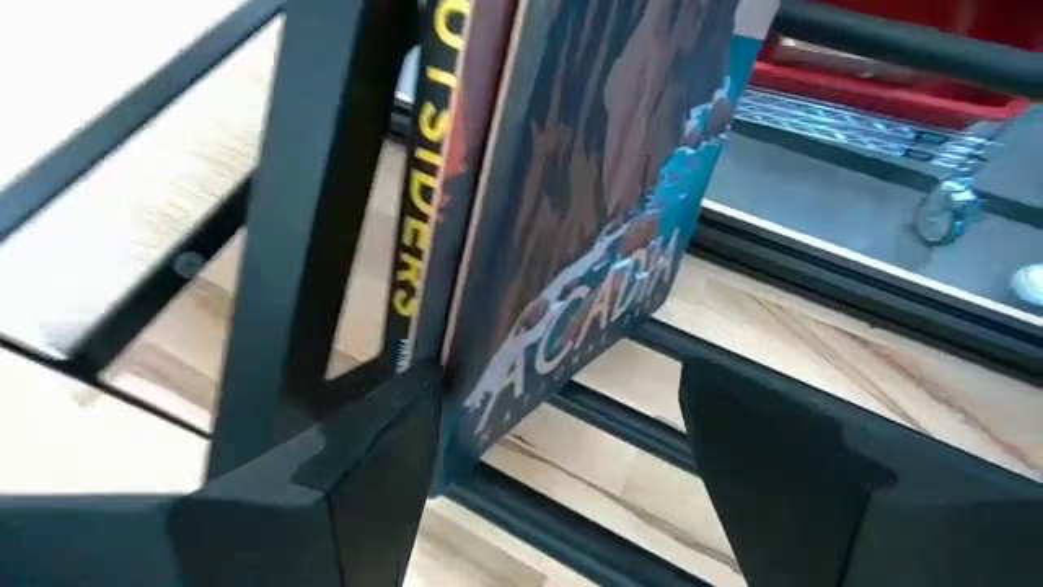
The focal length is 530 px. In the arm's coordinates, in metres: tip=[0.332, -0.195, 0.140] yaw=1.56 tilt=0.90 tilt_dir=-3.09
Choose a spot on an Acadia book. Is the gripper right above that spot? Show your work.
Acadia book: pixel (620, 245)
Going straight down, the gripper lands at: (572, 506)
Error right in the picture ≈ 0.017 m
Error up in the picture ≈ 0.058 m
Picture right, in the arm's axes = (cos(yaw), sin(yaw)) = (cos(1.56), sin(1.56)) = (0.011, 1.000)
Picture up, in the arm's axes = (-sin(yaw), cos(yaw)) = (-1.000, 0.011)
Move = error right × picture right + error up × picture up = 0.017 × (0.011, 1.000) + 0.058 × (-1.000, 0.011) = (-0.058, 0.018) m
New position = tip + move = (0.332, -0.195) + (-0.058, 0.018) = (0.274, -0.177) m
Distance to move = √((-0.058)² + 0.018²) = 0.061 m
Lined up (within 0.02 m)? 0.061 ≥ 0.02, so no
